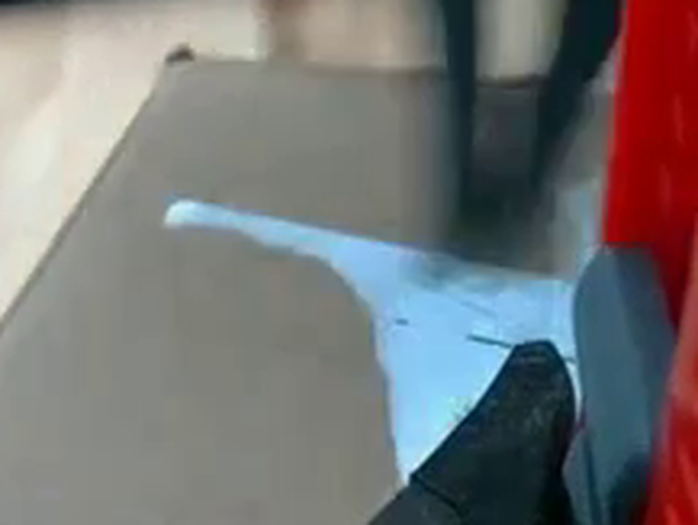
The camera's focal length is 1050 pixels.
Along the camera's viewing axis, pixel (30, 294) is 0.408 metres out.
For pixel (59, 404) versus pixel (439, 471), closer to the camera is pixel (439, 471).
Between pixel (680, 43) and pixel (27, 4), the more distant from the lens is pixel (27, 4).
